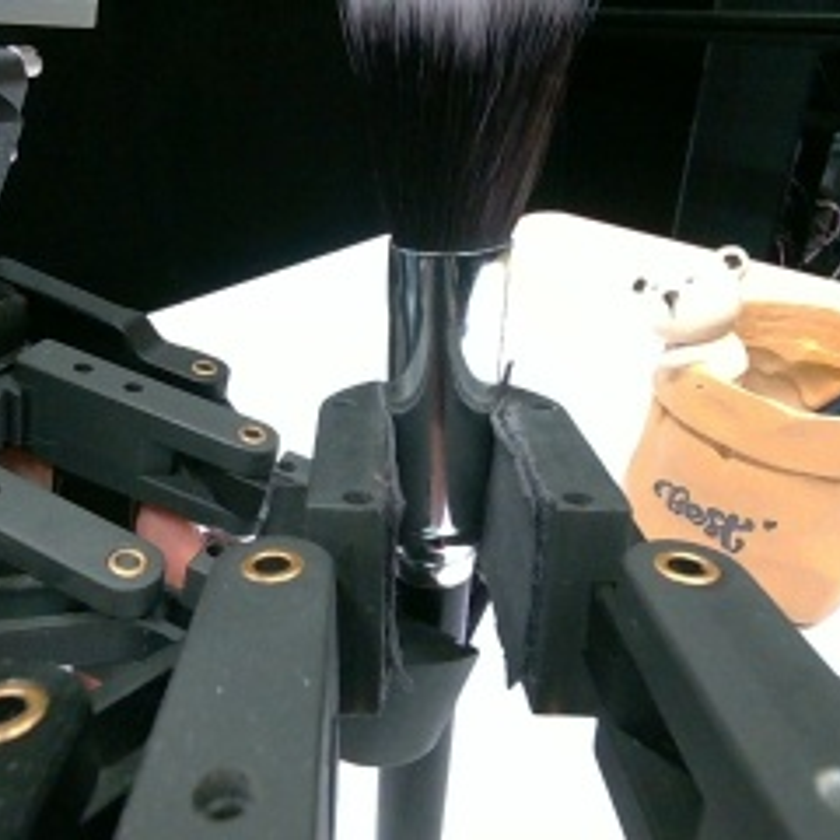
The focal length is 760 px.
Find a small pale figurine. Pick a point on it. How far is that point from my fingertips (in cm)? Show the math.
Where the fingertips would meet: at (429, 464), depth ~ 11.2 cm
Small pale figurine: at (694, 295), depth ~ 21.1 cm
Forward = object depth - fingertip depth = 21.1 - 11.2 = 9.9 cm
Right of the fingertips ~ 8.2 cm
Down from the fingertips ~ -4.1 cm
Total distance = sqrt(forward**2 + right**2 + down**2) = sqrt(9.9**2 + 8.2**2 + (-4.1)**2) = 13.5 cm
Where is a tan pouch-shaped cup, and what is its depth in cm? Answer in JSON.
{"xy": [764, 481], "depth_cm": 21.1}
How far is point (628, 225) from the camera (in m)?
1.446
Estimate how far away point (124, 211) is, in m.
1.206
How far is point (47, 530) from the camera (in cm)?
10.2
